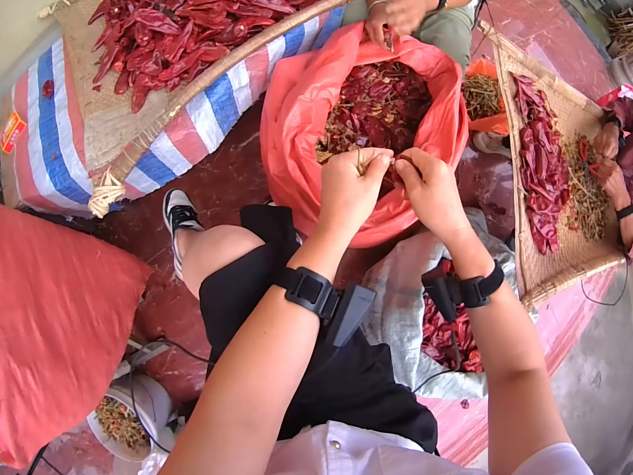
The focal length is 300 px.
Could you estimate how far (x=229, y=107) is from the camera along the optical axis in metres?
0.56

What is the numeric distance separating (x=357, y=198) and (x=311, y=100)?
0.745 ft

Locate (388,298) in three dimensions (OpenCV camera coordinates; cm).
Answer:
(17.5, 15.3, 72.5)

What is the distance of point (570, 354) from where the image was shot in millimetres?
1899

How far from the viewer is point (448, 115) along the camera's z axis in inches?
19.63

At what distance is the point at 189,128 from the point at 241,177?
448mm

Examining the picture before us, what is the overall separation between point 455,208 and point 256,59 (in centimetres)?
49.0

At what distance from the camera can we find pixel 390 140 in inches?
23.81

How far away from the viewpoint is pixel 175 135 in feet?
1.68

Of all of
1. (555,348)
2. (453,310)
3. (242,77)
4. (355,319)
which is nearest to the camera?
(355,319)

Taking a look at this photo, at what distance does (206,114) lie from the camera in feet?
1.73

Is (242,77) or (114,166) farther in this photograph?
(242,77)

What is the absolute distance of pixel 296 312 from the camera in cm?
28.1

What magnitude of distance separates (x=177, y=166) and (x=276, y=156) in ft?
0.75

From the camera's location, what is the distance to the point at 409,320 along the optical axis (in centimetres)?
67.5

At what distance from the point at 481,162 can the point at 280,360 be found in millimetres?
1127

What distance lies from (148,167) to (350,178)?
456 mm

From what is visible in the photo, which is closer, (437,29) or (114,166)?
(114,166)

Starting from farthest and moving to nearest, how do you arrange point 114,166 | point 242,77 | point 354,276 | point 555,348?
point 555,348 > point 354,276 > point 242,77 > point 114,166

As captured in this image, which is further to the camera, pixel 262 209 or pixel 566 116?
pixel 566 116

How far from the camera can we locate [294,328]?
10.91 inches

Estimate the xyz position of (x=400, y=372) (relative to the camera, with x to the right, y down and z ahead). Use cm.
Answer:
(20.7, 35.2, 71.0)

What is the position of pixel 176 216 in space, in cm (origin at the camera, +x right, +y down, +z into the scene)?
(-34.0, -4.6, 68.0)
